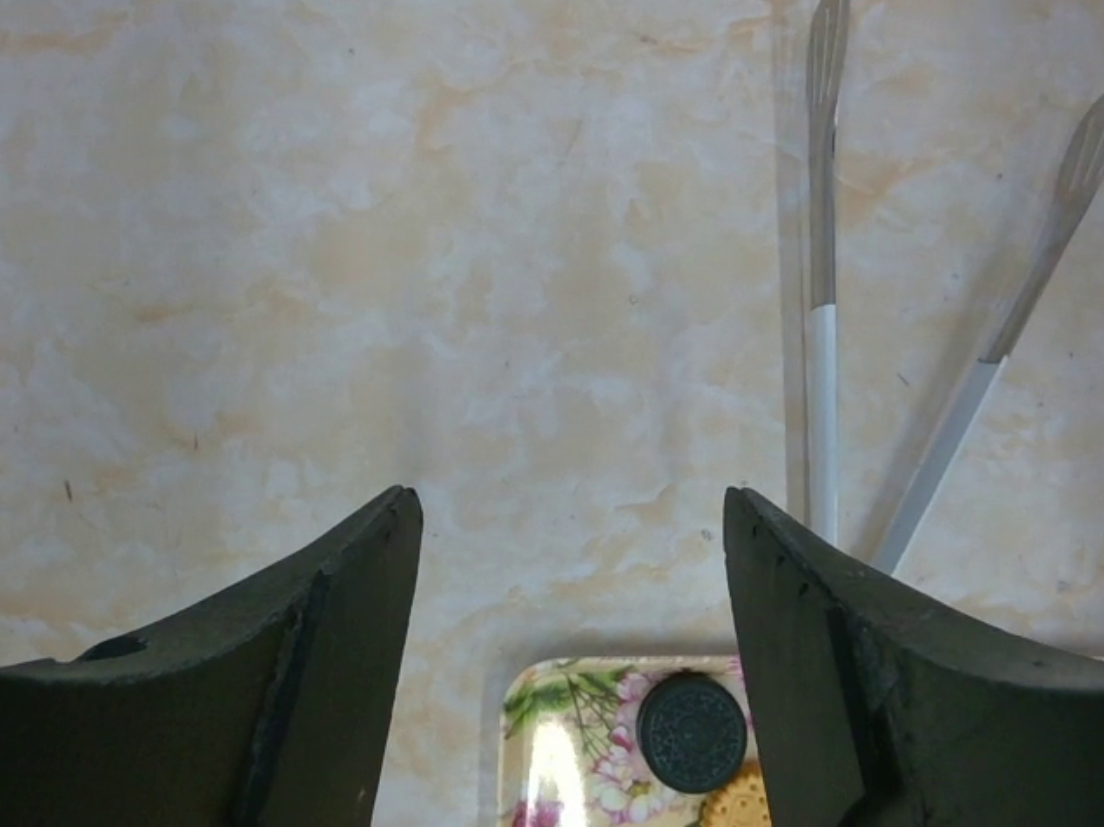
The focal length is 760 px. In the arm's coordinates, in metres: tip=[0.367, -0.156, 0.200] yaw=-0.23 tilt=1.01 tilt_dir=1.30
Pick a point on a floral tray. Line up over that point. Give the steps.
Floral tray: at (575, 773)
Spot straight below the gripper: (538, 511)
Offset right in the picture ≈ 0.017 m
Offset up in the picture ≈ -0.110 m
Picture right, in the arm's axes = (cos(yaw), sin(yaw)) = (cos(-0.23), sin(-0.23)) = (0.974, -0.228)
Picture up, in the arm's axes = (-sin(yaw), cos(yaw)) = (0.228, 0.974)
Move = offset right * picture right + offset up * picture up = 0.017 * (0.974, -0.228) + (-0.110) * (0.228, 0.974) = (-0.009, -0.111) m
New position = tip + move = (0.367, -0.156) + (-0.009, -0.111) = (0.358, -0.267) m
Length of the move = sqrt((-0.009)^2 + (-0.111)^2) = 0.111 m
Already lined up (within 0.02 m)? 0.111 >= 0.02, so no
